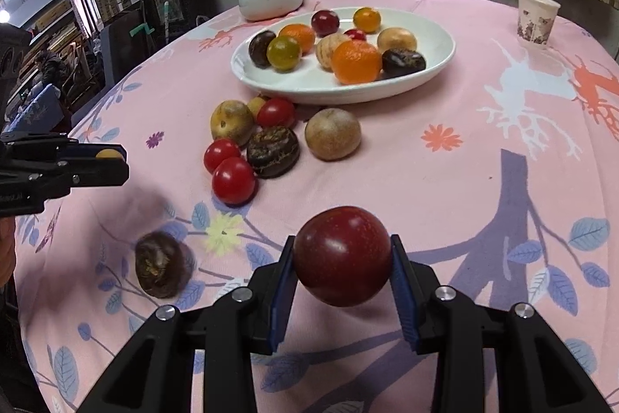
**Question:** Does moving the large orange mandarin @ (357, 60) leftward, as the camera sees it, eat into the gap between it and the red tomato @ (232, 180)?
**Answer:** yes

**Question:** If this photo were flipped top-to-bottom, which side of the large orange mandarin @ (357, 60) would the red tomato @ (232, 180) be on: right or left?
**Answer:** left

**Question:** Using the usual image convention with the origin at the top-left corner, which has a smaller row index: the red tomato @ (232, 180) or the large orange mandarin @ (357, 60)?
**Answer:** the large orange mandarin

